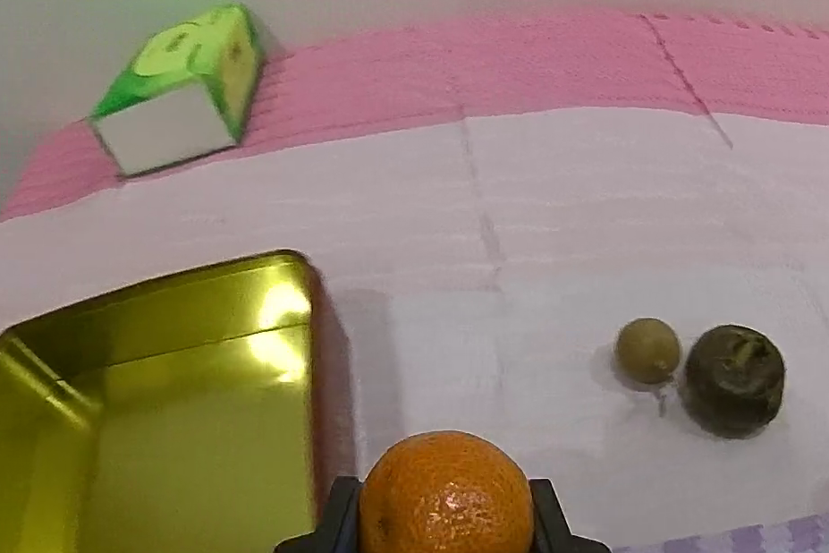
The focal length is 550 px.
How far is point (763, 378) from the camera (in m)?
0.173
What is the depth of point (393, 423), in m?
0.209
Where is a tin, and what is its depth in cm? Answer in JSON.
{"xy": [36, 407], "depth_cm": 22.5}
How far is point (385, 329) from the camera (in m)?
0.234
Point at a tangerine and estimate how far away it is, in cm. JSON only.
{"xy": [447, 525], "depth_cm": 9.7}
